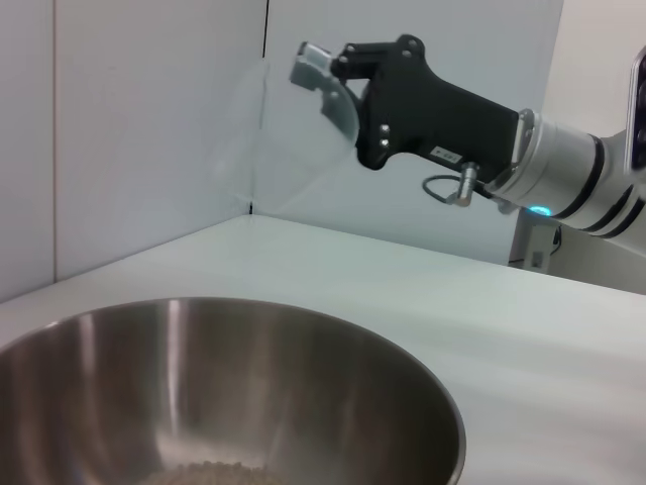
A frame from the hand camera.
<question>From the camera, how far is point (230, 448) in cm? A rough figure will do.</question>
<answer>37 cm</answer>
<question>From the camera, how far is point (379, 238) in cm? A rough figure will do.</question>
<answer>94 cm</answer>
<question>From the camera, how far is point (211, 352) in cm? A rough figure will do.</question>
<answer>39 cm</answer>
